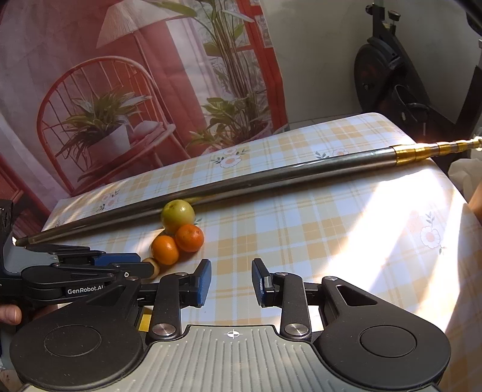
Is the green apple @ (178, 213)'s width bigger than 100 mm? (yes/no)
No.
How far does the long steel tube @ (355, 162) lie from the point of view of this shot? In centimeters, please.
26.8 cm.
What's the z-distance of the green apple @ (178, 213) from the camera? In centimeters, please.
28.7 cm.
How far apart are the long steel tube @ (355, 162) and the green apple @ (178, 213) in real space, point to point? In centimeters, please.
24.8 cm.
